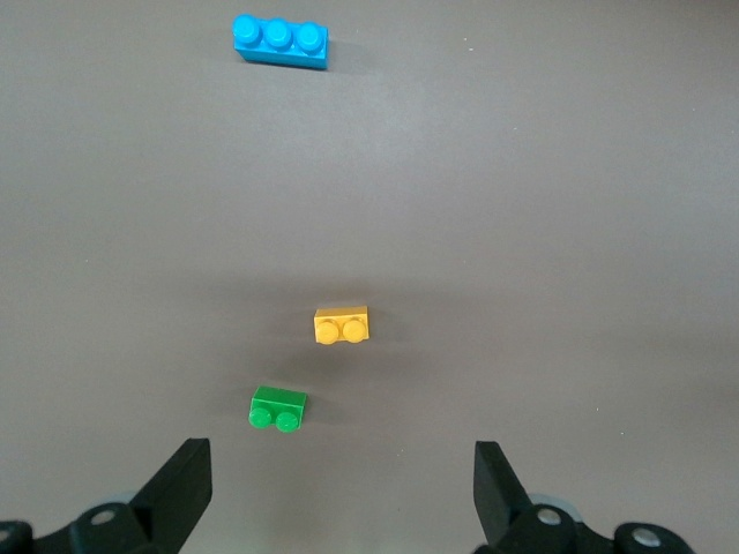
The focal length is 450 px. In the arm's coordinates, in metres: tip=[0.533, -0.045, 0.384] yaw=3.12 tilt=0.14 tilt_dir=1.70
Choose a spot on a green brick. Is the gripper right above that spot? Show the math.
Green brick: pixel (275, 406)
Spot straight below the gripper: (357, 261)
Gap right in the image ≈ -0.100 m
Gap up in the image ≈ -0.164 m
Image right, in the arm's axes = (cos(yaw), sin(yaw)) = (cos(3.12), sin(3.12)) = (-1.000, 0.022)
Image up, in the arm's axes = (-sin(yaw), cos(yaw)) = (-0.022, -1.000)
Move = gap right * image right + gap up * image up = -0.100 * (-1.000, 0.022) + (-0.164) * (-0.022, -1.000) = (0.104, 0.162) m
Goal = tip + move = (0.533, -0.045) + (0.104, 0.162) = (0.637, 0.117) m
Distance to move = sqrt(0.104^2 + 0.162^2) = 0.193 m
Lined up (within 0.02 m)? 0.193 >= 0.02, so no
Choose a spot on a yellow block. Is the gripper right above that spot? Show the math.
Yellow block: pixel (337, 323)
Spot straight below the gripper: (357, 261)
Gap right in the image ≈ -0.024 m
Gap up in the image ≈ -0.064 m
Image right, in the arm's axes = (cos(yaw), sin(yaw)) = (cos(3.12), sin(3.12)) = (-1.000, 0.022)
Image up, in the arm's axes = (-sin(yaw), cos(yaw)) = (-0.022, -1.000)
Move = gap right * image right + gap up * image up = -0.024 * (-1.000, 0.022) + (-0.064) * (-0.022, -1.000) = (0.025, 0.063) m
Goal = tip + move = (0.533, -0.045) + (0.025, 0.063) = (0.558, 0.018) m
Distance to move = sqrt(0.025^2 + 0.063^2) = 0.068 m
Lined up (within 0.02 m)? 0.068 >= 0.02, so no
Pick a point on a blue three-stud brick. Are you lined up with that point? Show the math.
Blue three-stud brick: pixel (275, 40)
Spot straight below the gripper: (357, 261)
Gap right in the image ≈ -0.076 m
Gap up in the image ≈ 0.235 m
Image right, in the arm's axes = (cos(yaw), sin(yaw)) = (cos(3.12), sin(3.12)) = (-1.000, 0.022)
Image up, in the arm's axes = (-sin(yaw), cos(yaw)) = (-0.022, -1.000)
Move = gap right * image right + gap up * image up = -0.076 * (-1.000, 0.022) + 0.235 * (-0.022, -1.000) = (0.071, -0.237) m
Goal = tip + move = (0.533, -0.045) + (0.071, -0.237) = (0.604, -0.282) m
Distance to move = sqrt(0.071^2 + (-0.237)^2) = 0.247 m
Lined up (within 0.02 m)? 0.247 >= 0.02, so no
